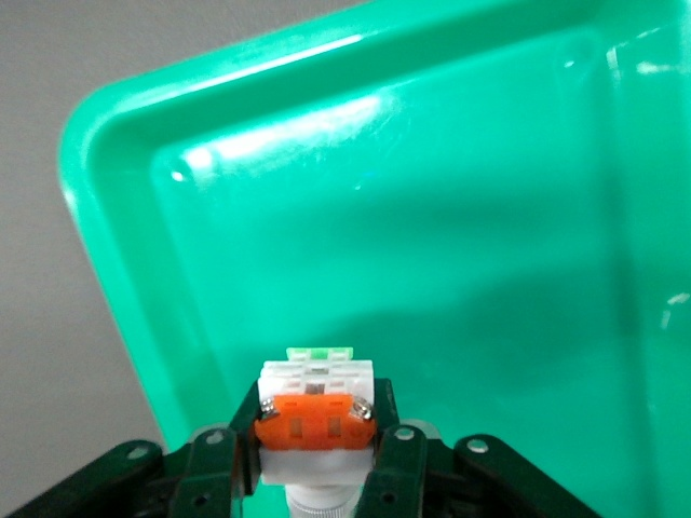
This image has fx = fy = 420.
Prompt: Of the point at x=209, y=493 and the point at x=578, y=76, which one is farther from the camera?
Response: The point at x=578, y=76

